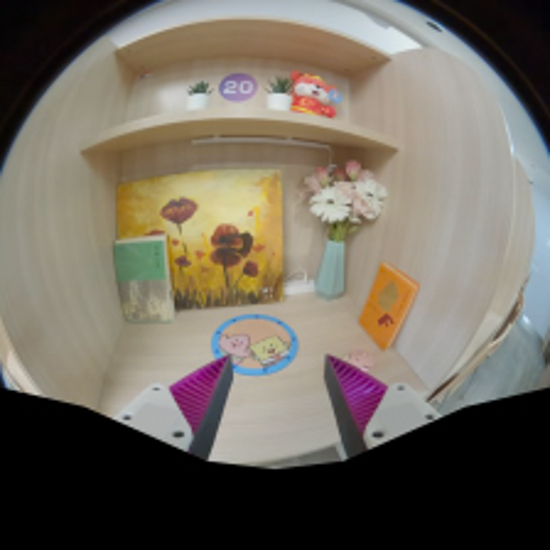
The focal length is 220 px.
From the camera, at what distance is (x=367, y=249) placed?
59.7 centimetres

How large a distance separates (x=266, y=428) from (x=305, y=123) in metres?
0.579

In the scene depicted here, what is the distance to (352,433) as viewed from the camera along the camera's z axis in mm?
69

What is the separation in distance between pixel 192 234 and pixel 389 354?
2.030 ft

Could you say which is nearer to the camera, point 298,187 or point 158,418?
point 158,418

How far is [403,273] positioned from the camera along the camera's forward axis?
17.94 inches

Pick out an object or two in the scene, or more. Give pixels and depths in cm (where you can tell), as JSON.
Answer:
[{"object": "pale wooden desk", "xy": [283, 418], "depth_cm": 33.4}, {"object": "shelf", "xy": [234, 131], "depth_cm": 43.0}, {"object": "orange card", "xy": [389, 305], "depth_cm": 47.0}, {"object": "slim teal vase", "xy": [332, 266], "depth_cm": 62.6}, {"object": "green plant", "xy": [197, 94]}, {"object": "round coaster-like disc", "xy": [256, 342], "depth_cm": 51.5}]

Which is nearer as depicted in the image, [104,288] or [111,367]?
[111,367]

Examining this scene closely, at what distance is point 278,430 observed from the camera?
31.0 cm

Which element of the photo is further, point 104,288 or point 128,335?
point 128,335

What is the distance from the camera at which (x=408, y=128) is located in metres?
0.341

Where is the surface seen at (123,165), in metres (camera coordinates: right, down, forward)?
(-0.469, -0.336, 0.470)

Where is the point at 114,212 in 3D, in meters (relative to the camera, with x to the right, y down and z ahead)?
(-0.471, -0.181, 0.473)

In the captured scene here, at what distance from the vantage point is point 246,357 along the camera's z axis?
1.543 ft

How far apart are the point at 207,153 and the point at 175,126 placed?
22.9 centimetres

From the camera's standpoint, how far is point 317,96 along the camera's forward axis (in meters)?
0.433

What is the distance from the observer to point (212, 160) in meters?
0.545

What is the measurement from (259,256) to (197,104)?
1.474 feet
